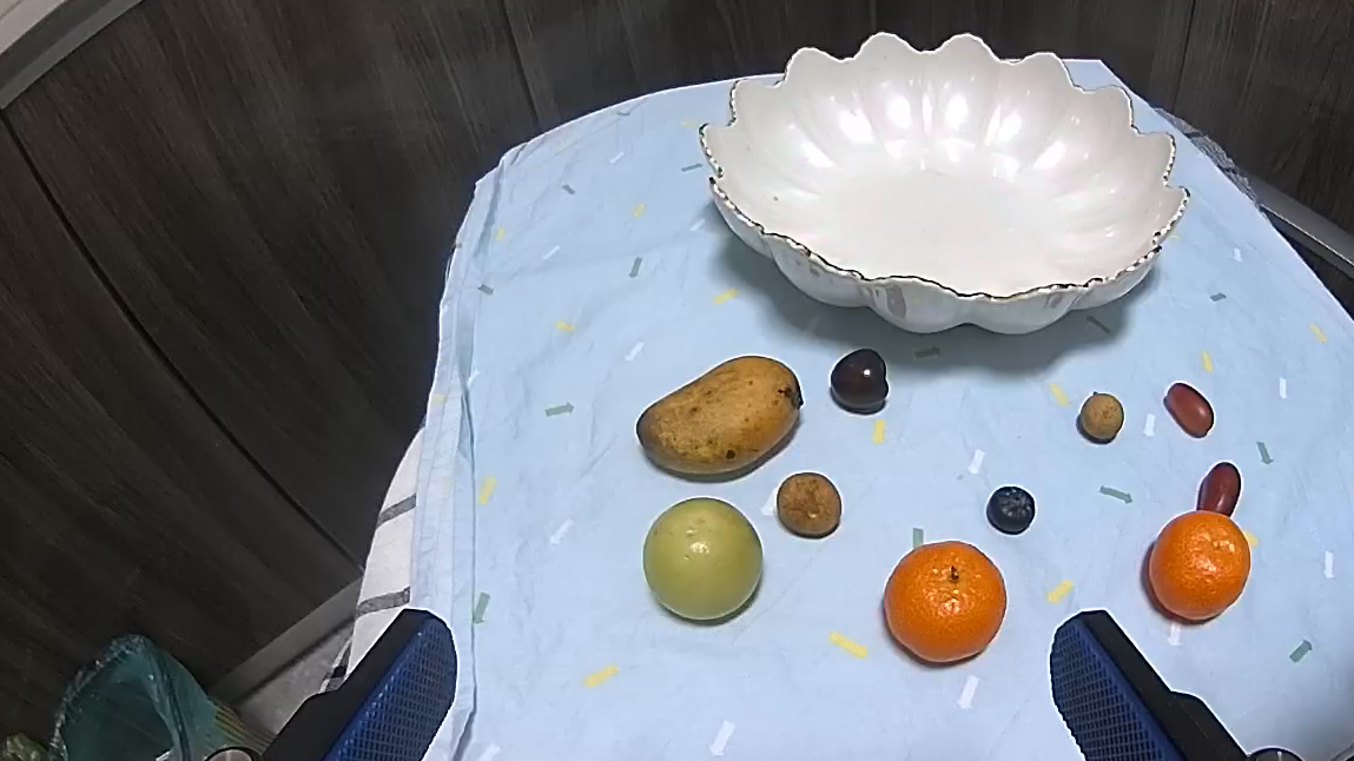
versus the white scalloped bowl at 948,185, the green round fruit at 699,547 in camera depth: closer
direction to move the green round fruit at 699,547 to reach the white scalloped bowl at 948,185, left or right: right
